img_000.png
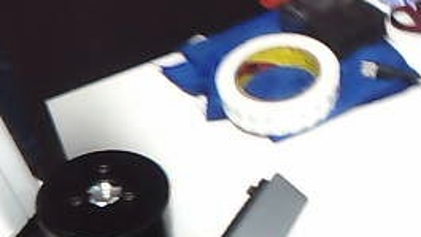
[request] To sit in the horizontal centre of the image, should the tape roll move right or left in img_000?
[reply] Left
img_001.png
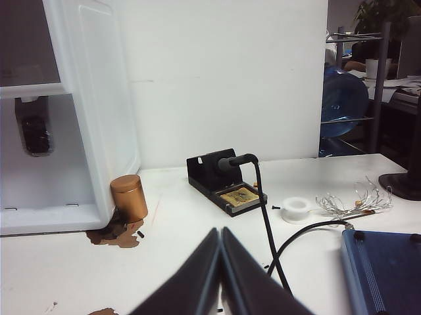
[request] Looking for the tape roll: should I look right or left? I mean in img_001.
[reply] Right
